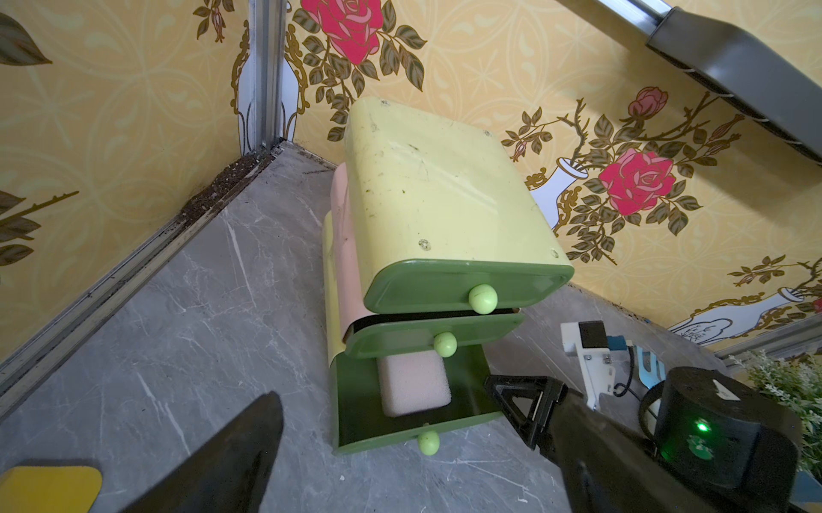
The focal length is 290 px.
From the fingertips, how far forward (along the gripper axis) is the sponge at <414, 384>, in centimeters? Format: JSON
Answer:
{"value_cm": 14.7}
